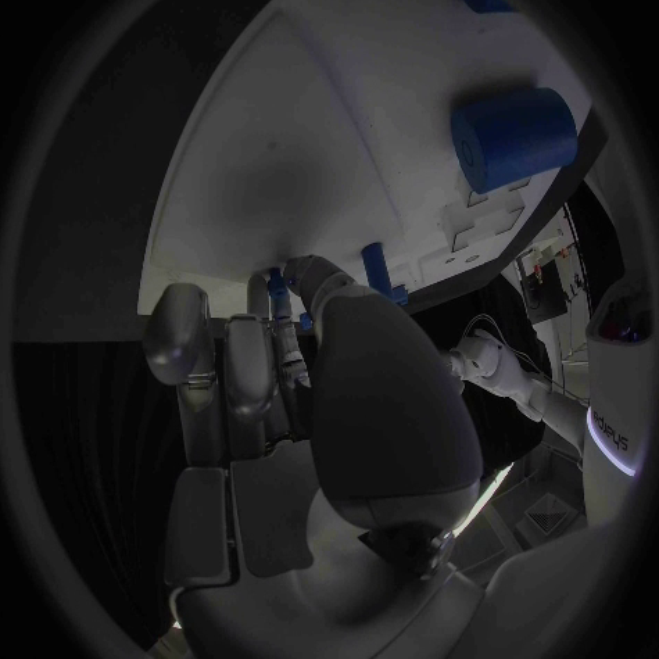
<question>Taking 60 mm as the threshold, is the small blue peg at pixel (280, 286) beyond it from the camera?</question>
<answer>yes</answer>
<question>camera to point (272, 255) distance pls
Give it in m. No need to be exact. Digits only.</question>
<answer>0.11</answer>
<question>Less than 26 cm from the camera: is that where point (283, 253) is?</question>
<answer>yes</answer>
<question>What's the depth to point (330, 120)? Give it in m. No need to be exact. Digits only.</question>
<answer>0.04</answer>
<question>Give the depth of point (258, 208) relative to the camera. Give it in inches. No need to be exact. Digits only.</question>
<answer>3</answer>
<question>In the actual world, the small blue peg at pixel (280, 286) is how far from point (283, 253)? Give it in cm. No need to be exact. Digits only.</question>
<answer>2</answer>
